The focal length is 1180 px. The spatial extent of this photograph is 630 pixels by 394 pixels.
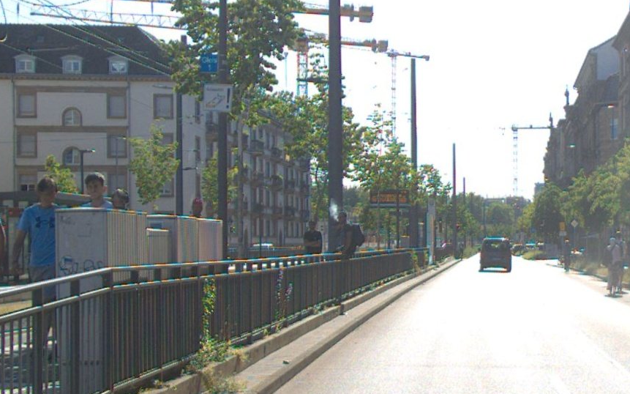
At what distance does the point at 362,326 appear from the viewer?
21.7m

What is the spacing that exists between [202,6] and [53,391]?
10661 mm

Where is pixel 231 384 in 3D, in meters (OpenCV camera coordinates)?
(-0.78, 1.68, 11.34)

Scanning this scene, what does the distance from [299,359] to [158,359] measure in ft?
16.0

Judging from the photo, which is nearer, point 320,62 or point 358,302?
point 358,302

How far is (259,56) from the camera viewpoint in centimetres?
1776

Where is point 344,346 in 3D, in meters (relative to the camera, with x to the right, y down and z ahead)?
(0.44, 2.12, 17.69)

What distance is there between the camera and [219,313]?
12396 millimetres

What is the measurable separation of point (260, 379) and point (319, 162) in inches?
681

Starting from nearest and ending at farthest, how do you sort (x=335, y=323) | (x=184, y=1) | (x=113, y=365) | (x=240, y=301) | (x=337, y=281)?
1. (x=113, y=365)
2. (x=240, y=301)
3. (x=184, y=1)
4. (x=335, y=323)
5. (x=337, y=281)

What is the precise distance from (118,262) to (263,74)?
333 inches

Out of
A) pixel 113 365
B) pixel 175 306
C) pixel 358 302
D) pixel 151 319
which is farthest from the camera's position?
pixel 358 302

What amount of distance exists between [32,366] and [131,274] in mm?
2275

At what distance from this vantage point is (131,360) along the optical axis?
917 centimetres

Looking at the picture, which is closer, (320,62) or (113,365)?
(113,365)

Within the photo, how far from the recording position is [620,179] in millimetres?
49486

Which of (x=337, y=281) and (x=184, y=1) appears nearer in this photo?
(x=184, y=1)

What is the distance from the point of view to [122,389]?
8.91 meters

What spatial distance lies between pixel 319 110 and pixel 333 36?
10.3 feet

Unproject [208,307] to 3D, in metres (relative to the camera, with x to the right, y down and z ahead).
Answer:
(-1.04, 1.04, 11.86)

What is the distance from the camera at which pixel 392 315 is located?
83.1ft

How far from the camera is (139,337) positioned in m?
9.48

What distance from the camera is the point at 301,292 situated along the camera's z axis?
18.5 meters
